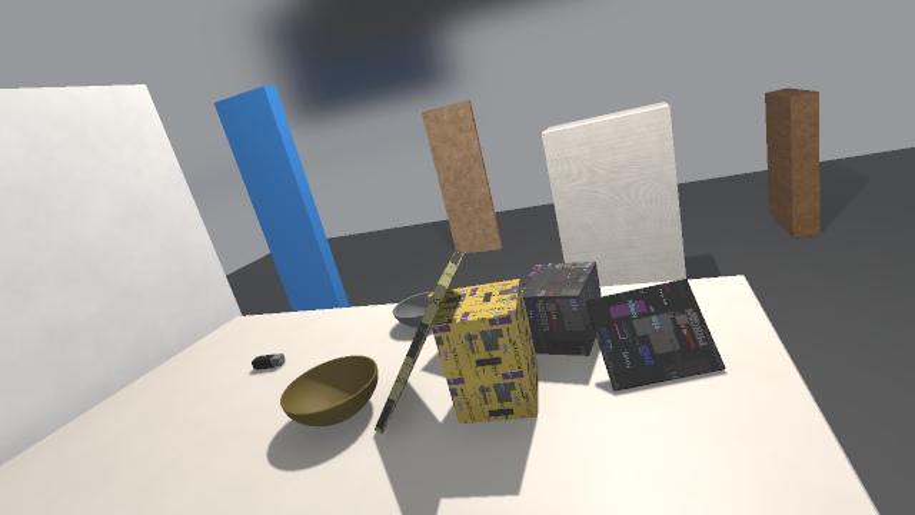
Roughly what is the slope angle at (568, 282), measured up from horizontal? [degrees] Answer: 0°.
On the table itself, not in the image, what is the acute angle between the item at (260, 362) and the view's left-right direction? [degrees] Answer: 10°.
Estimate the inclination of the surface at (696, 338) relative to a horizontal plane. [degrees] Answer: 45°.
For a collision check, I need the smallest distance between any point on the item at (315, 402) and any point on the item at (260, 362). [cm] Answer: 14 cm.
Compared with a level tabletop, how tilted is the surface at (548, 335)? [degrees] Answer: 90°.
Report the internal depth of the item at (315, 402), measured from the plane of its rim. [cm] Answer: 4 cm.
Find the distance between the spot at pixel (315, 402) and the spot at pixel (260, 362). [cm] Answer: 18 cm.
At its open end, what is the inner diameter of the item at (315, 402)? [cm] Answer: 10 cm.
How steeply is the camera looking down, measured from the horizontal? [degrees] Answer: 17°.
